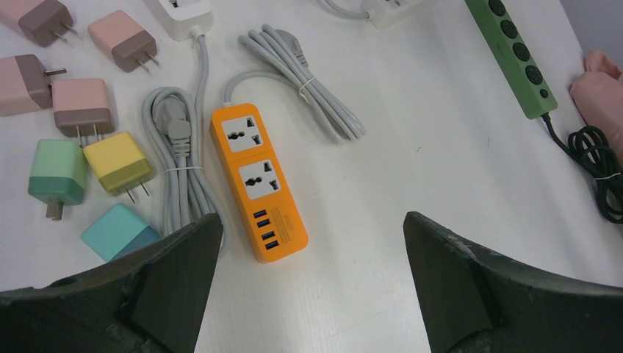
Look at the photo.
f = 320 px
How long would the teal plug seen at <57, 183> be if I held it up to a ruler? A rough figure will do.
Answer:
around 6 cm
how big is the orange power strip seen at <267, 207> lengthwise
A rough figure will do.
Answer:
Probably 16 cm.
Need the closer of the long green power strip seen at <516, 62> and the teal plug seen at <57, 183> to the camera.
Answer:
The teal plug is nearer the lens.
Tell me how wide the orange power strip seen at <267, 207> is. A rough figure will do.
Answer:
I'd put it at 5 cm.
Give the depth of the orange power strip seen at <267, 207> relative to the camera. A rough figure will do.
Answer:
The camera is 30 cm from the orange power strip seen at <267, 207>.
